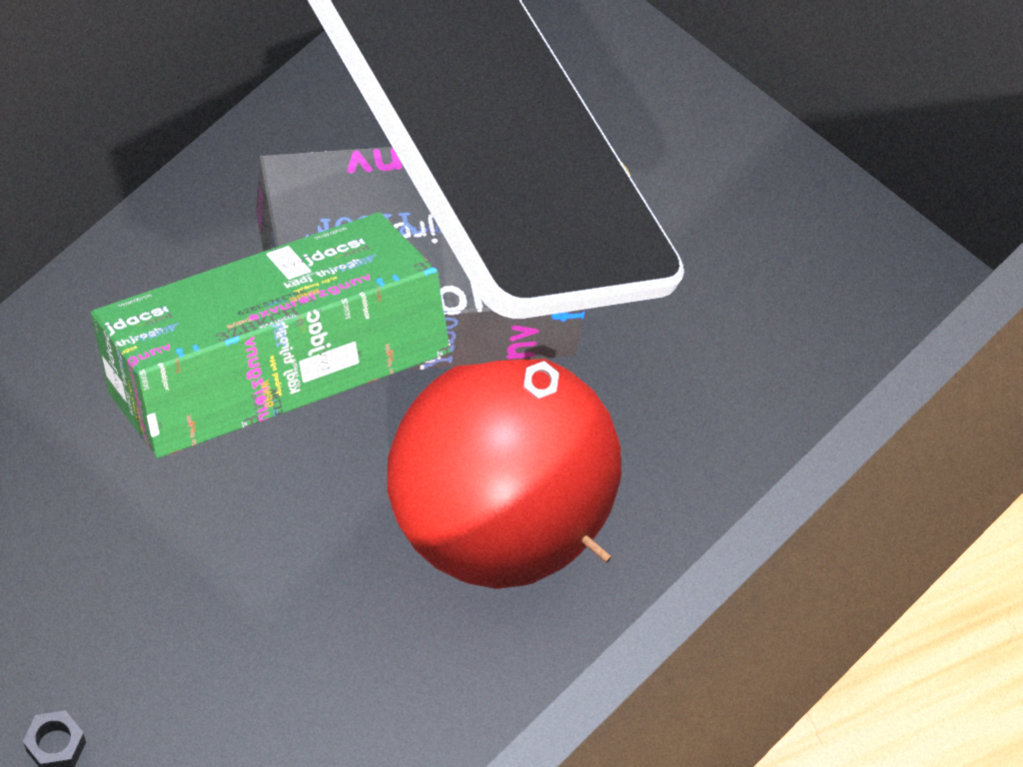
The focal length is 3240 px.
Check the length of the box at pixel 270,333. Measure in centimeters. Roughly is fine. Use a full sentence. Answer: A ruler laid along the box at pixel 270,333 would read about 10 centimeters.
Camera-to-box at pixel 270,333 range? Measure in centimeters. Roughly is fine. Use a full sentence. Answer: From the lens, the box at pixel 270,333 is about 90 centimeters away.
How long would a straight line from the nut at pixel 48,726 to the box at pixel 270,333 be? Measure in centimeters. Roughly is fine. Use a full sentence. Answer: The nut at pixel 48,726 and the box at pixel 270,333 sit about 17 centimeters from each other.
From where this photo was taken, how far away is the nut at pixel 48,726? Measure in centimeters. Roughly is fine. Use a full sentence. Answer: The range from the camera to the nut at pixel 48,726 is 99 centimeters.
